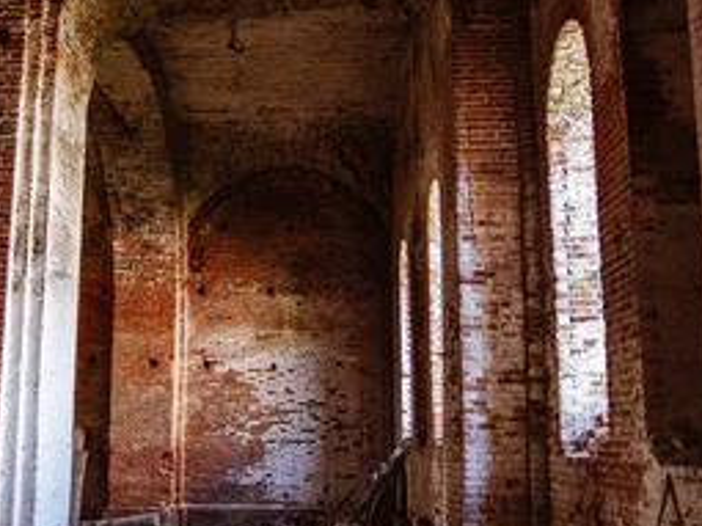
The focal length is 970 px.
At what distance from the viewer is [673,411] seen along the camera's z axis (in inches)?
210

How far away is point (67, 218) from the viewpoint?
26.5ft

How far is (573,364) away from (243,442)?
9.70 meters

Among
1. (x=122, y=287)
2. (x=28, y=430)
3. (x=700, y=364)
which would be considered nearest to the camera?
(x=700, y=364)

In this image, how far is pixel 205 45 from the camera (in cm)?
1277

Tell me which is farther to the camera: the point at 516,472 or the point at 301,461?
the point at 301,461

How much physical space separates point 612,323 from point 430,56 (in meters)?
4.69

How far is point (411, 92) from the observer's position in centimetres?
1278

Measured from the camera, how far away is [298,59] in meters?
13.2

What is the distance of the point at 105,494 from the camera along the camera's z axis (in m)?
15.7

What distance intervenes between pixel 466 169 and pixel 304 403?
29.5 feet

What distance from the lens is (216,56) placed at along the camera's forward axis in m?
13.1

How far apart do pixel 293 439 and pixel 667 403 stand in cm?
1124

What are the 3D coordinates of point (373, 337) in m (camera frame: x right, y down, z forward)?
(0.34, 1.25, 16.45)

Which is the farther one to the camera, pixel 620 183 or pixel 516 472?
pixel 516 472

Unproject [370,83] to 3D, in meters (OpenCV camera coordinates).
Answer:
(0.25, -2.58, 14.07)

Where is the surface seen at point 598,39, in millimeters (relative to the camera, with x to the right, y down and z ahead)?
(1526, -1388, 6208)

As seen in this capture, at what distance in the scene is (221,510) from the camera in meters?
15.6

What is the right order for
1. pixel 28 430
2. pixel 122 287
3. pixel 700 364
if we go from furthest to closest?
pixel 122 287
pixel 28 430
pixel 700 364

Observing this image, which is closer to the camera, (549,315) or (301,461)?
(549,315)

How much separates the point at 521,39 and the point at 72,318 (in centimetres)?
443

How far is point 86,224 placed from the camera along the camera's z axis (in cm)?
1660

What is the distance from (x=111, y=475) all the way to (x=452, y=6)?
10.0 m
